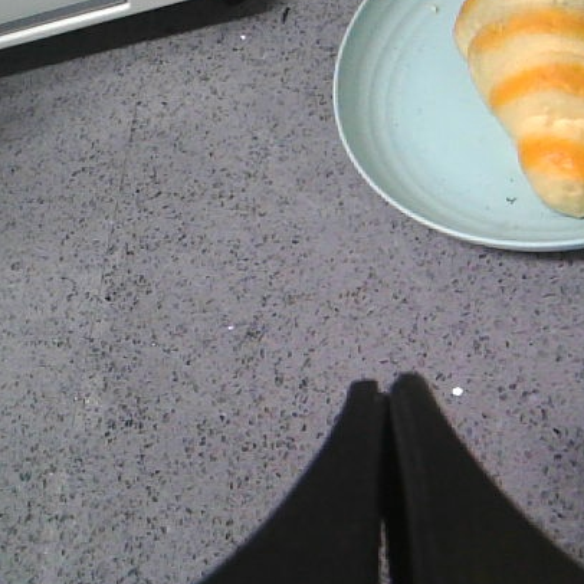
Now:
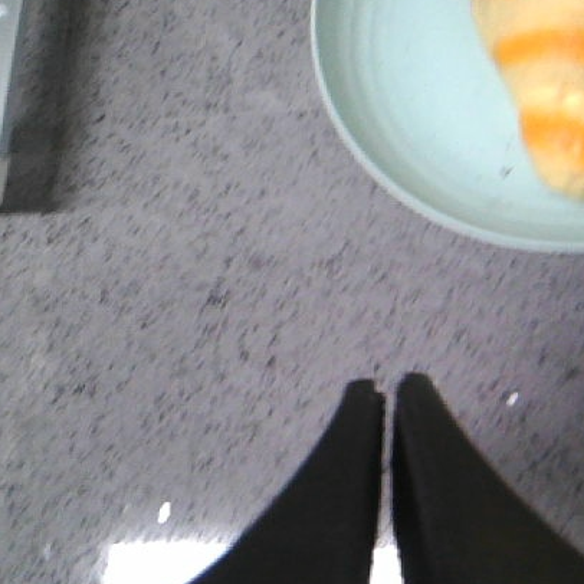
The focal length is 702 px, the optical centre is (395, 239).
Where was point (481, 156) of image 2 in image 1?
[489, 189]
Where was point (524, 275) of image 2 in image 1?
[535, 287]
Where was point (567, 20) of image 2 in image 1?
[550, 58]
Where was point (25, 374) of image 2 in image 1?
[78, 416]
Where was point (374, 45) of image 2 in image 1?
[392, 111]
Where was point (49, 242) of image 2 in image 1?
[108, 298]
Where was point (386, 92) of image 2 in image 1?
[403, 147]
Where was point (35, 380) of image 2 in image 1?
[89, 418]
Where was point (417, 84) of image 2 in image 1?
[430, 138]
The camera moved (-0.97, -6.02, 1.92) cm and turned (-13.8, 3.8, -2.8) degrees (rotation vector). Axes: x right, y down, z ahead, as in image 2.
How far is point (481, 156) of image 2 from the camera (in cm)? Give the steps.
In image 1: (489, 189)
Lens distortion: small
Without the rotation = (489, 189) rotated by (13.8, -3.8, 2.8) degrees = (452, 17)
Parallax in y = 17 - 156 = -139 px
Pixels from centre = 17 - 239 = -222 px
Depth = (focal length * move down - pixels from centre * move ahead) / parallax = (702 * (-6.02) - (-222) * 1.92) / (-139) = (-4226.04 - (-426.24)) / (-139) = -3799.8 / (-139) = 27.3 cm
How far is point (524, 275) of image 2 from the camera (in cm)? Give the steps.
In image 1: (535, 287)
Lens distortion: small
Without the rotation = (535, 287) rotated by (13.8, -3.8, 2.8) degrees = (490, 123)
Parallax in y = 123 - 275 = -152 px
Pixels from centre = 123 - 239 = -116 px
Depth = (focal length * move down - pixels from centre * move ahead) / parallax = (702 * (-6.02) - (-116) * 1.92) / (-152) = (-4226.04 - (-222.72)) / (-152) = -4003.32 / (-152) = 26.3 cm
